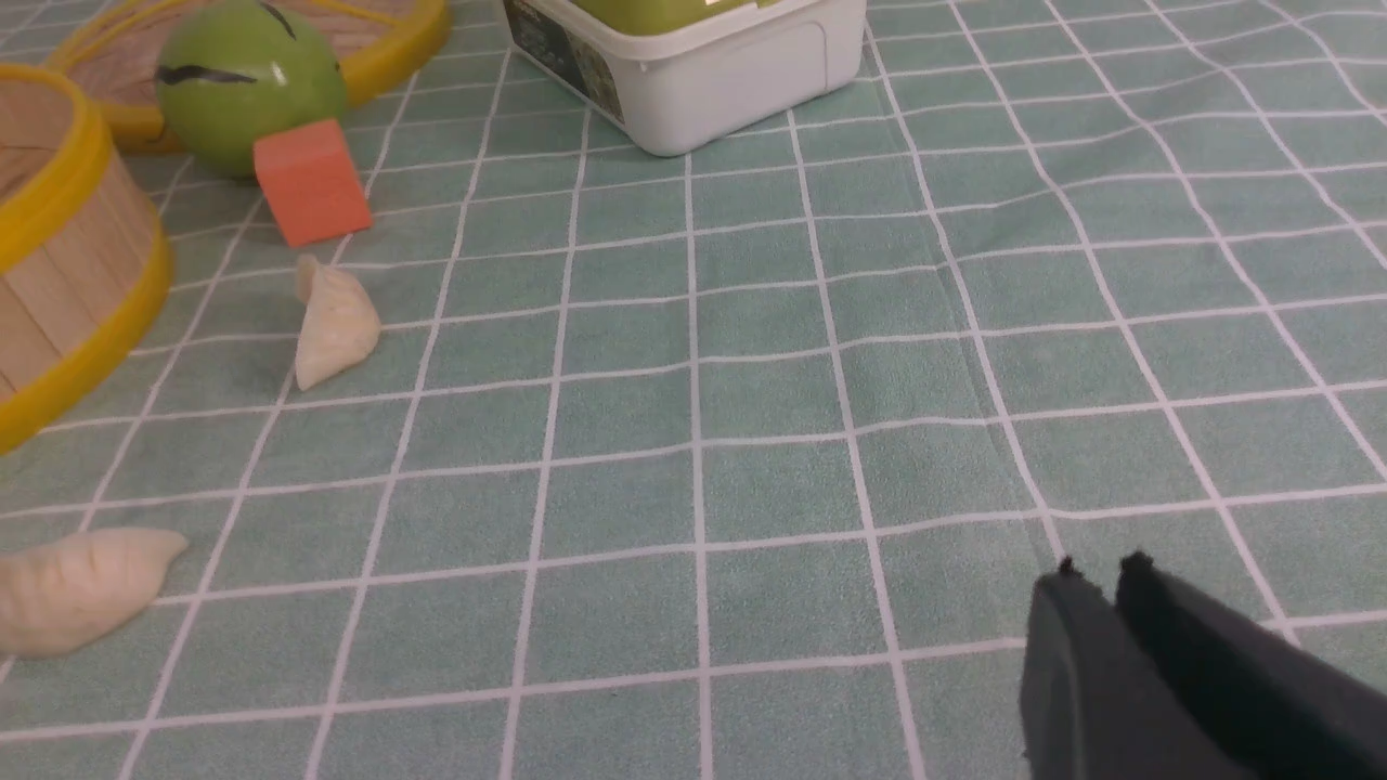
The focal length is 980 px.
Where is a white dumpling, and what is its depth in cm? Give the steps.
Position in the image: (79, 583)
Endpoints: (74, 534), (105, 634)
Size in pixels = √((105 − 74)² + (634 − 534)²) = 105 px
Real size ≈ 2.8 cm
Distance from the camera = focal length × real size / size in pixels = 980 × 2.8 / 105 = 26.1 cm
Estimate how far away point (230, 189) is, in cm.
44.2
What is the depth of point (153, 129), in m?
0.462
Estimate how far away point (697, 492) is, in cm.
28.0
